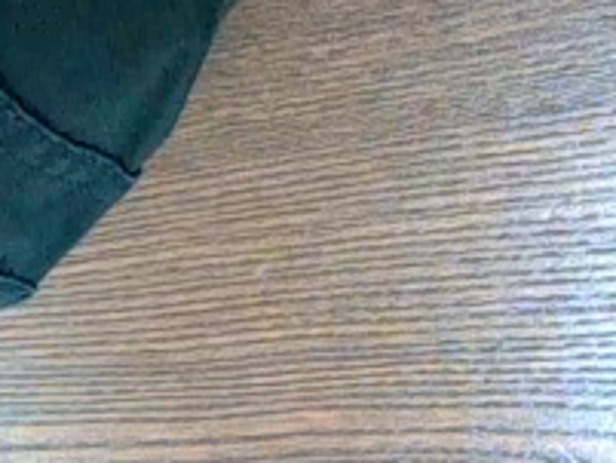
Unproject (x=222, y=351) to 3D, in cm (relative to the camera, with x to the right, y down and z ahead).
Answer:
(-1.9, 2.6, 22.3)

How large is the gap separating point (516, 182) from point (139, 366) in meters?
0.090

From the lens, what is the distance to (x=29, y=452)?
0.793ft

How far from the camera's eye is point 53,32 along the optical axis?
0.175 meters

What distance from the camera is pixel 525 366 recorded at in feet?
0.711

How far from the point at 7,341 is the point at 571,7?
0.138 metres

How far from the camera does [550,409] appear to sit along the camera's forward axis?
8.69 inches

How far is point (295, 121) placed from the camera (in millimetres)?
197

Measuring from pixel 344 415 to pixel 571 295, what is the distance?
0.053 meters

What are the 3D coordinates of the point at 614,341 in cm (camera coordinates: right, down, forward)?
(5.6, 2.0, 21.2)

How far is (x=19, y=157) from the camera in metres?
0.185

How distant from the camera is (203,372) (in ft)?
0.740

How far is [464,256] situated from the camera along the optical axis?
0.679 ft

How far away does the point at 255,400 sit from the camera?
8.95 inches

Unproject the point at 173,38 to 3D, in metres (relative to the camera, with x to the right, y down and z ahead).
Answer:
(-0.025, -0.036, 0.183)
